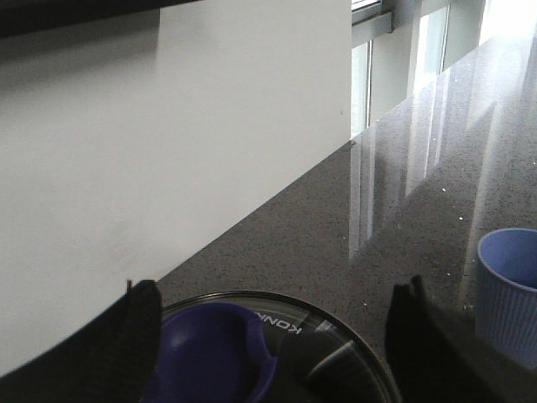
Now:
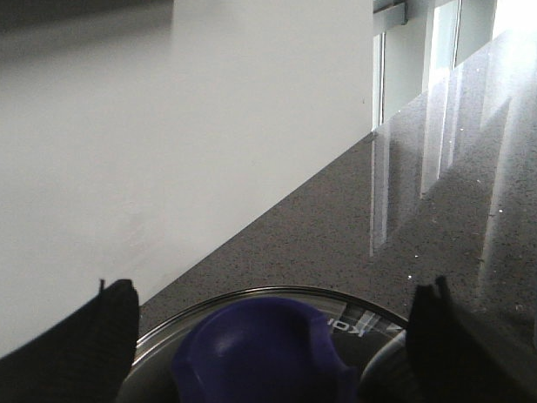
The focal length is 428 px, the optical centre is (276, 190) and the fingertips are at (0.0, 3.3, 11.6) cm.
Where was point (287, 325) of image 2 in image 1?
[230, 324]
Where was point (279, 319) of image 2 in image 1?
[224, 321]
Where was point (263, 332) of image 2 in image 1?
[211, 331]
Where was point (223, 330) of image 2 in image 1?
[179, 329]
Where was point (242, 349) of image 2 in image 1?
[192, 345]
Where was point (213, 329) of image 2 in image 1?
[172, 328]
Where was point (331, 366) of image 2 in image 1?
[259, 357]
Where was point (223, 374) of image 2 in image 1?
[175, 364]
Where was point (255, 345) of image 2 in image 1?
[203, 341]
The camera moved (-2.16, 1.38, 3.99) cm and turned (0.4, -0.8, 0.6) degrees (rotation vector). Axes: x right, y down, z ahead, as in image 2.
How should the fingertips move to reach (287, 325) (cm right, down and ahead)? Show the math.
Match in image 1: (230, 324)
Lens distortion: small
Without the rotation = (230, 324) rotated by (-0.4, 0.8, -0.6) degrees = (237, 328)
Shift in x = 237 - 287 = -50 px
Pixels from centre = 237 - 276 = -39 px
Depth = (focal length * move right - pixels from centre * move ahead) / shift = (428 * (-2.16) - (-39) * 3.99) / (-50) = (-924.48 - (-155.61)) / (-50) = -768.87 / (-50) = 15.4 cm
Right of the camera = (x - centre x) * depth / focal length = (287 - 276) * 15.4 / 428 = 0.4 cm
Down from the camera = (y - centre y) * depth / focal length = (325 - 190) * 15.4 / 428 = 4.9 cm
Offset = (right, down, depth) - fingertips = (0.4, 4.9, 15.4) - (0.0, 3.3, 11.6) = (0.4, 1.6, 3.8) cm
Between the fingers? no
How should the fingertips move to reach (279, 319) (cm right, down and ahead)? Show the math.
Match in image 1: (224, 321)
Lens distortion: small
Without the rotation = (224, 321) rotated by (-0.4, 0.8, -0.6) degrees = (231, 325)
Shift in x = 231 - 279 = -48 px
Pixels from centre = 231 - 276 = -45 px
Depth = (focal length * move right - pixels from centre * move ahead) / shift = (428 * (-2.16) - (-45) * 3.99) / (-48) = (-924.48 - (-179.55)) / (-48) = -744.93 / (-48) = 15.5 cm
Right of the camera = (x - centre x) * depth / focal length = (279 - 276) * 15.5 / 428 = 0.1 cm
Down from the camera = (y - centre y) * depth / focal length = (319 - 190) * 15.5 / 428 = 4.7 cm
Offset = (right, down, depth) - fingertips = (0.1, 4.7, 15.5) - (0.0, 3.3, 11.6) = (0.1, 1.4, 3.9) cm
Between the fingers? no
